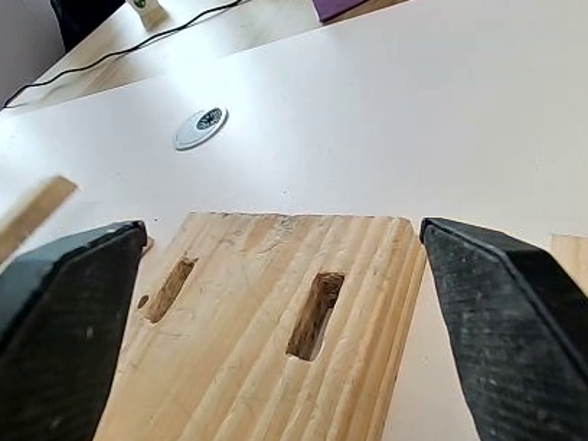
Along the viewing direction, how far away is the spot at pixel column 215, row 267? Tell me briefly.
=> The depth of the spot at pixel column 215, row 267 is 8.6 inches.
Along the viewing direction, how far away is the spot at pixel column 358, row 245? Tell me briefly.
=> The depth of the spot at pixel column 358, row 245 is 7.3 inches.
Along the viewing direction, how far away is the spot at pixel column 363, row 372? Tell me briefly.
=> The depth of the spot at pixel column 363, row 372 is 5.9 inches.
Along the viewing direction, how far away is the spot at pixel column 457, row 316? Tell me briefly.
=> The depth of the spot at pixel column 457, row 316 is 3.5 inches.
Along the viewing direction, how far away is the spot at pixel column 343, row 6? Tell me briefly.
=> The depth of the spot at pixel column 343, row 6 is 18.0 inches.
